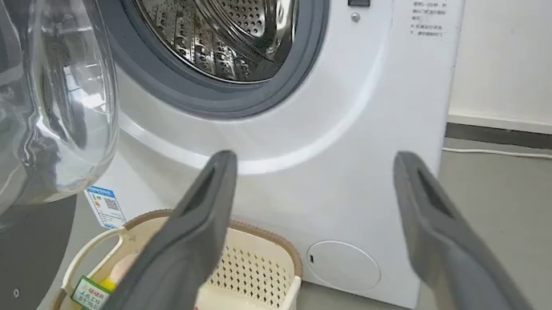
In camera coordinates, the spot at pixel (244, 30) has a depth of 85.5cm.
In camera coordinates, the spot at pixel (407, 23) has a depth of 35.0cm.
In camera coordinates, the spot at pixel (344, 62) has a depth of 41.8cm.
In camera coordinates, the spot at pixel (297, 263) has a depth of 52.3cm.
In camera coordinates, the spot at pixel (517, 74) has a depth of 81.8cm.
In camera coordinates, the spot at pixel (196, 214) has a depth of 8.8cm.
